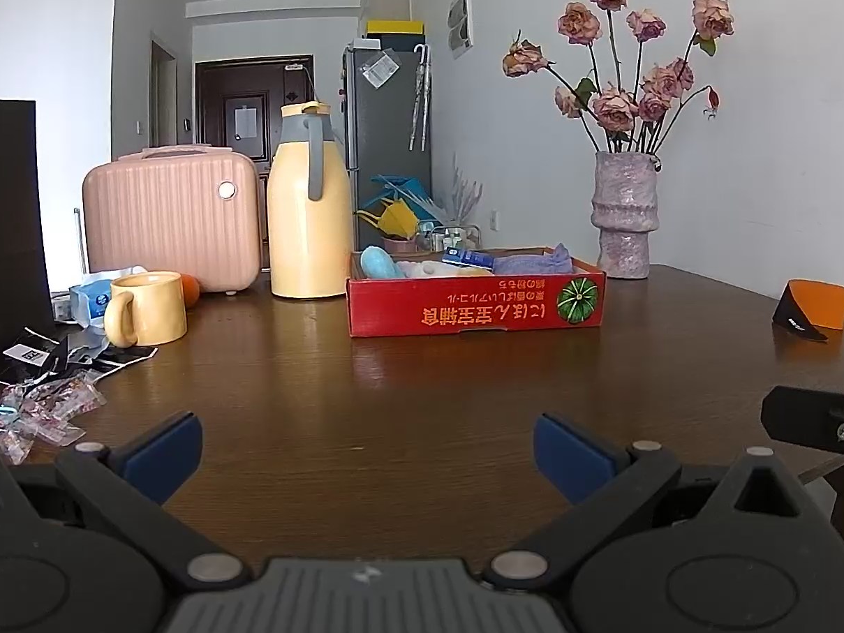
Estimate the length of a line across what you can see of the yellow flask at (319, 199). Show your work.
Actual size ≈ 13.2 cm
Edges: (266, 203), (351, 198)
Size in pixels = √((351 - 266)² + (203 - 198)²) = 85 px
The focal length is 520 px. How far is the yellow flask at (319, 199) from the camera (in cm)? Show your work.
Distance from the camera = focal length × actual size / size in pixels = 520 × 13.2 / 85 = 80.8 cm
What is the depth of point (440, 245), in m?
2.32
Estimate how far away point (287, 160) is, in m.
0.77
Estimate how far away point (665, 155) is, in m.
1.01
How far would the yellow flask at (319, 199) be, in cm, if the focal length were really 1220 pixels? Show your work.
Distance from the camera = focal length × actual size / size in pixels = 1220 × 13.2 / 85 = 189.5 cm
